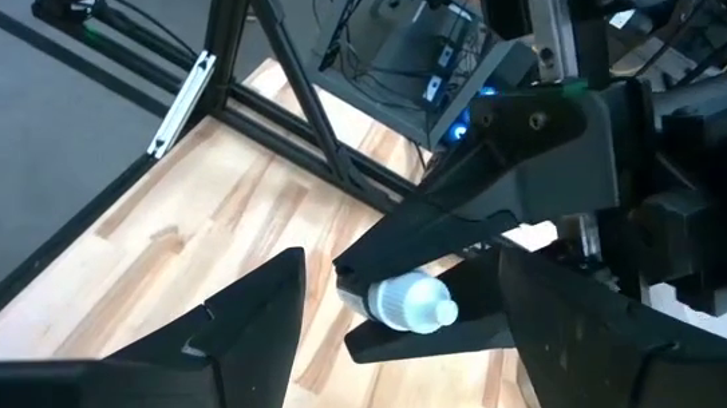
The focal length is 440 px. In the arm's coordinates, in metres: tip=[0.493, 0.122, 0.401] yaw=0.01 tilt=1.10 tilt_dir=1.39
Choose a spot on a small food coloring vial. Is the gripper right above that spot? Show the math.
Small food coloring vial: at (407, 304)
Spot straight below the gripper: (404, 280)
Error right in the image ≈ 0.001 m
Error up in the image ≈ -0.006 m
Image right, in the arm's axes = (cos(yaw), sin(yaw)) = (cos(0.01), sin(0.01)) = (1.000, 0.010)
Image up, in the arm's axes = (-sin(yaw), cos(yaw)) = (-0.010, 1.000)
Move = error right × image right + error up × image up = 0.001 × (1.000, 0.010) + (-0.006) × (-0.010, 1.000) = (0.001, -0.006) m
Goal = tip + move = (0.493, 0.122) + (0.001, -0.006) = (0.494, 0.116) m
Distance to move = √(0.001² + (-0.006)²) = 0.006 m
Lined up (within 0.02 m)? 0.006 < 0.02, so yes
